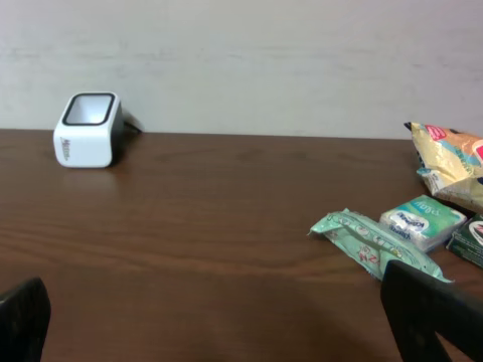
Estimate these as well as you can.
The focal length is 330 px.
- How far must I translate sideways so my jaws align with the green packet located at (368, 242) in inches? Just the number. Positive means right.
= 5.9
